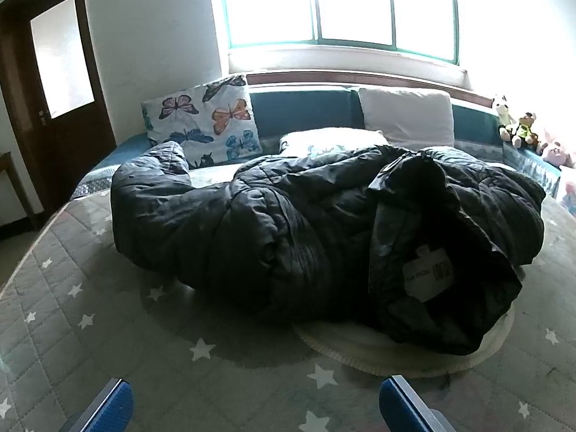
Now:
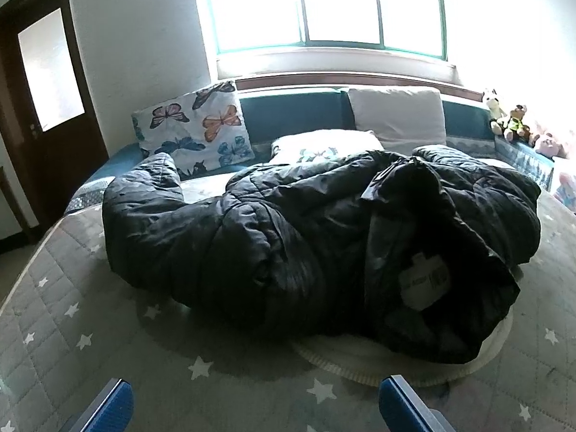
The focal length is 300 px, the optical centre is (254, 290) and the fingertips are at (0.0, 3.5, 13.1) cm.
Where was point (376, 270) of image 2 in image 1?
[381, 257]
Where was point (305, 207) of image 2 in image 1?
[313, 195]
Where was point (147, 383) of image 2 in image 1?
[147, 364]
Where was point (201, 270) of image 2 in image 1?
[208, 251]
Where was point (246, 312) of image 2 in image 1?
[250, 295]
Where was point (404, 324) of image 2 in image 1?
[407, 313]
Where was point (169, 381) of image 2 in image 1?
[170, 362]
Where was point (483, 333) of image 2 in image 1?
[485, 327]
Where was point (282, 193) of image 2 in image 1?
[291, 180]
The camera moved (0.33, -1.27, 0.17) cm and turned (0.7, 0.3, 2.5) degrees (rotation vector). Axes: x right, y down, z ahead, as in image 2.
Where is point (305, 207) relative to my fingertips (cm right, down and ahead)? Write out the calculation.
Match in image 1: (313, 195)
Lens distortion: too large to triangulate
Estimated depth ≈ 30.4 cm
Right of the camera ≈ 5.4 cm
Down from the camera ≈ -8.8 cm
Offset = (right, down, depth) - fingertips = (5.4, -8.8, 30.4) - (0.0, 3.5, 13.1) = (5.4, -12.3, 17.3) cm
Is that point where the fingertips would close? no
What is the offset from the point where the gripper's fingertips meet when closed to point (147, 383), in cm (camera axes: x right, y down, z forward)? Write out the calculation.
Match in image 1: (147, 364)
Lens distortion: too large to triangulate
Estimated depth ≈ 29.3 cm
Right of the camera ≈ -11.3 cm
Down from the camera ≈ 9.8 cm
Offset = (right, down, depth) - fingertips = (-11.3, 9.8, 29.3) - (0.0, 3.5, 13.1) = (-11.3, 6.3, 16.2) cm
Is that point where the fingertips would close? no
